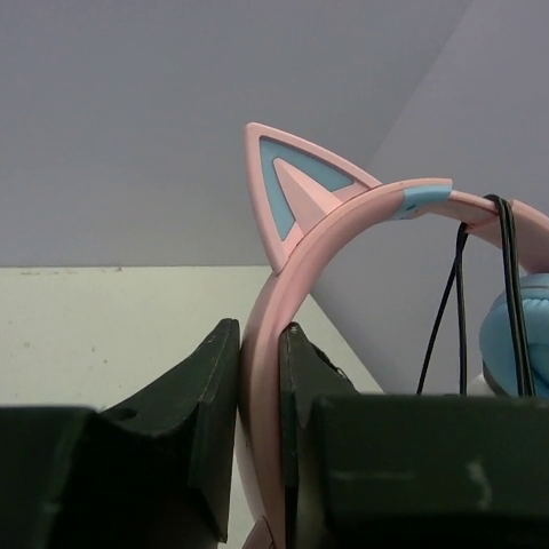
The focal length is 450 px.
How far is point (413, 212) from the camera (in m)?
0.163
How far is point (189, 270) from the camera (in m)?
0.925
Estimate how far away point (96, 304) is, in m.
0.735
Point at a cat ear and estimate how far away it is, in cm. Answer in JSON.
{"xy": [300, 182], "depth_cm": 14.7}
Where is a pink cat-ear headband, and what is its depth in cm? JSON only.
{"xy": [315, 200], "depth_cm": 14.6}
